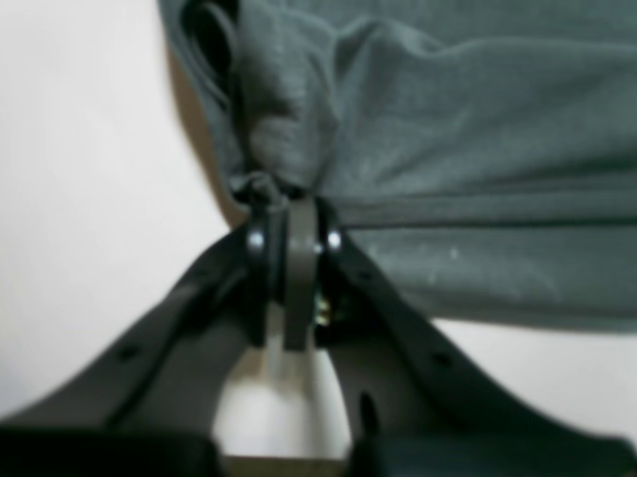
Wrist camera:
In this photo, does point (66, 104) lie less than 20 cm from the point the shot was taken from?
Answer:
Yep
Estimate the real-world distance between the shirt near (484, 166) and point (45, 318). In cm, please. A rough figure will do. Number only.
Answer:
15
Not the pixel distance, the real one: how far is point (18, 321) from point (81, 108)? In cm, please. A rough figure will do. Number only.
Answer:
7
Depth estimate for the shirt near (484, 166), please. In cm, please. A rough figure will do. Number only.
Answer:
12
